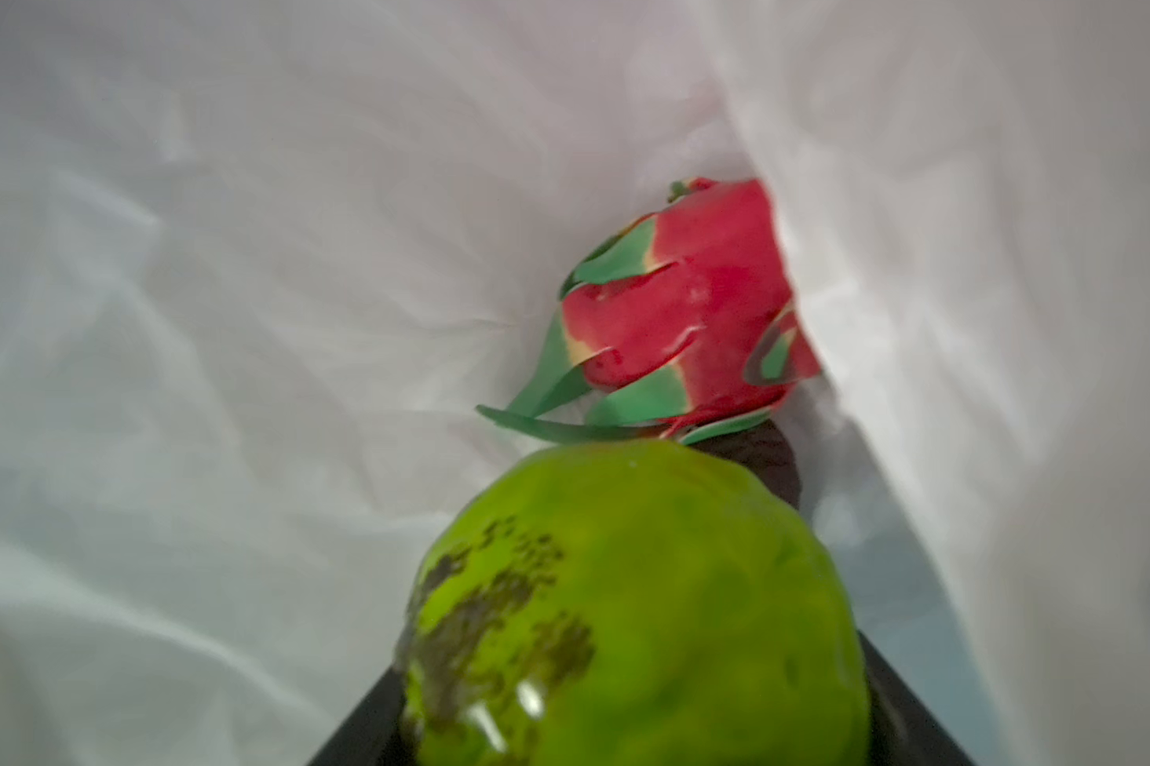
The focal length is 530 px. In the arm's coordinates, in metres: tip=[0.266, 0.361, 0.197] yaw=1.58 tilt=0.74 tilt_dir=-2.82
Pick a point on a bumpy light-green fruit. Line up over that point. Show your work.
Bumpy light-green fruit: pixel (629, 654)
Going straight down, the gripper lands at: (637, 658)
Error right in the image: about 0.009 m
Error up in the image: about 0.010 m
Image right, in the arm's axes = (cos(yaw), sin(yaw)) = (cos(1.58), sin(1.58)) = (-0.009, 1.000)
Image up, in the arm's axes = (-sin(yaw), cos(yaw)) = (-1.000, -0.009)
Move = error right * image right + error up * image up = 0.009 * (-0.009, 1.000) + 0.010 * (-1.000, -0.009) = (-0.010, 0.009) m
Goal = tip + move = (0.266, 0.361) + (-0.010, 0.009) = (0.256, 0.370) m
Distance to move = sqrt((-0.010)^2 + 0.009^2) = 0.013 m
Lined up already (within 0.02 m)? 0.013 < 0.02, so yes
